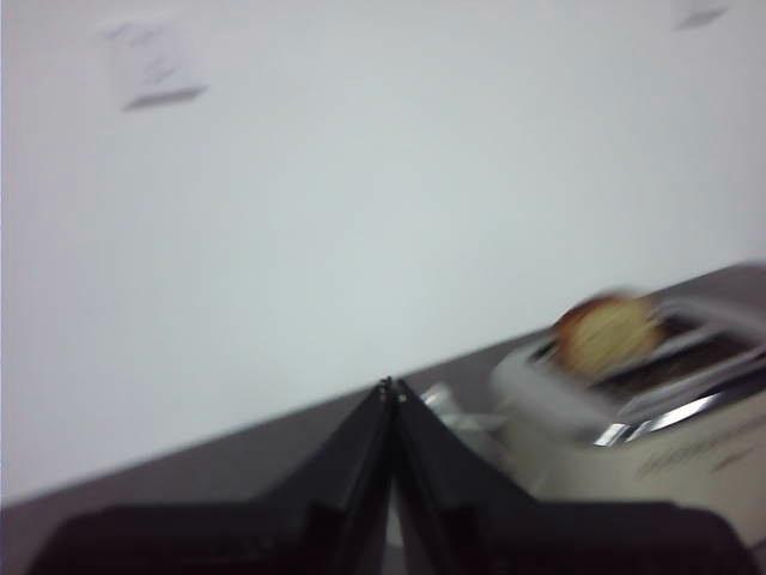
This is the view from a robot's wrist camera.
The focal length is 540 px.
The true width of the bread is 6.1 centimeters.
